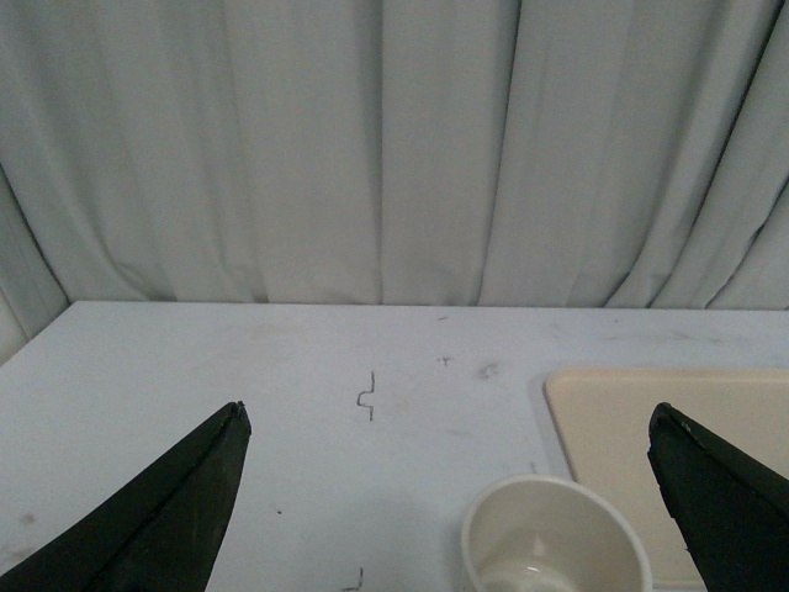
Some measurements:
lateral correction for the mug: Right
required vertical TCP shift to the mug, wrist frame: Down 22.5 cm
forward TCP travel left to the mug: 12.0 cm
